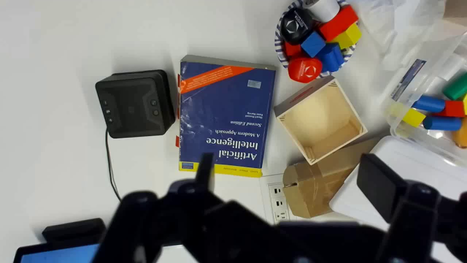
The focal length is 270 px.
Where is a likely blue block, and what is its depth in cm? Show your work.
Position in the image: (313, 44)
Opposite edges: (306, 38), (319, 50)
Span in the image = √((319 - 306)² + (50 - 38)²) = 18 px
True span ≈ 3.1 cm
Depth = focal length × true span / span in the image = 270 × 3.1 / 18 = 46.5 cm
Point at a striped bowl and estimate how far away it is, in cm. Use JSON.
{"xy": [280, 47], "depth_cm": 50.6}
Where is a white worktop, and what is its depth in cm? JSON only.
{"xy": [139, 36], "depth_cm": 51.4}
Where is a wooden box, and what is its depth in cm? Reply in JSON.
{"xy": [321, 117], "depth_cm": 58.6}
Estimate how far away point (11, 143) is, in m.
0.601
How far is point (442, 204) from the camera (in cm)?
11.2
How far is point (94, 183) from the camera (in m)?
0.646
